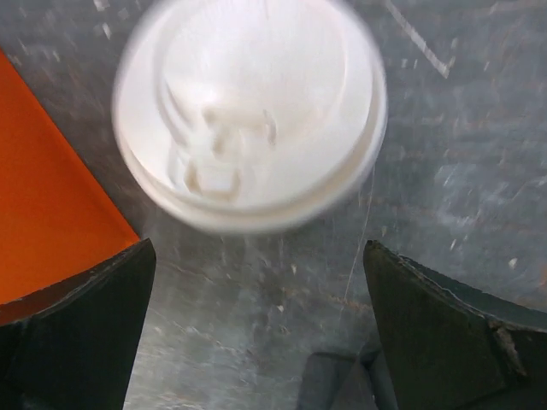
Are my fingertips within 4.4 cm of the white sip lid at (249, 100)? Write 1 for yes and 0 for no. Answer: 0
